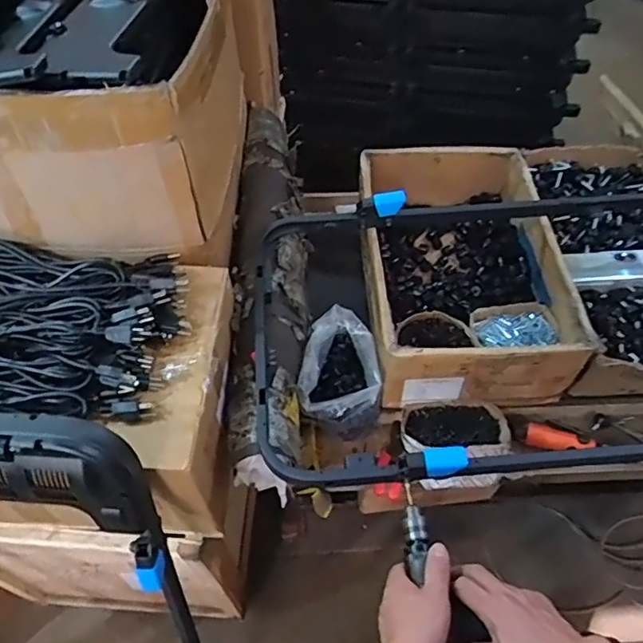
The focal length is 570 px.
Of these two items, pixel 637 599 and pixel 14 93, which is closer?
pixel 14 93

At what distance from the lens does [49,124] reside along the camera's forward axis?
2.372 ft

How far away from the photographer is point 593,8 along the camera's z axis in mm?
1693

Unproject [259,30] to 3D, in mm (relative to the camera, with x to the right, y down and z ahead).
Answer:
(-135, -634, 1237)

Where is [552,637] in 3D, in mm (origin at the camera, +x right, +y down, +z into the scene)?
(230, 315, 565)

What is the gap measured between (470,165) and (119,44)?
735 mm

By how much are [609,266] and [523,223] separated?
189mm

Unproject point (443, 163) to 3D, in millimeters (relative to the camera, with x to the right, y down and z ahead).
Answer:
(263, -340, 1217)

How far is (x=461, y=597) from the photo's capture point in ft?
2.062

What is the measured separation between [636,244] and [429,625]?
894mm

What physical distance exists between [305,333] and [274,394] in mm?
151

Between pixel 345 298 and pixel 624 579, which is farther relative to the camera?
pixel 624 579

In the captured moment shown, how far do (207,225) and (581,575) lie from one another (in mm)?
1302

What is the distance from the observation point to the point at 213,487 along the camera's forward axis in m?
0.820

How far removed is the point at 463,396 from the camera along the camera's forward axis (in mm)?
981

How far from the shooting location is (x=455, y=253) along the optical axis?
124.2cm

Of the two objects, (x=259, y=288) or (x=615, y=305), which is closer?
(x=259, y=288)

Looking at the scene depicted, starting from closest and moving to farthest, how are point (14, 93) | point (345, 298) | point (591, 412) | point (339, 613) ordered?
point (14, 93)
point (591, 412)
point (345, 298)
point (339, 613)

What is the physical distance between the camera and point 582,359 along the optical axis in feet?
2.971

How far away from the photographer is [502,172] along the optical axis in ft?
4.019

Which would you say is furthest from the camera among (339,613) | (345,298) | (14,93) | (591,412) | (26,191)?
(339,613)

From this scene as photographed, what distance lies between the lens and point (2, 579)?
120.2 cm

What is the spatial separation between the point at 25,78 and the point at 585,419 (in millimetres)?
1016
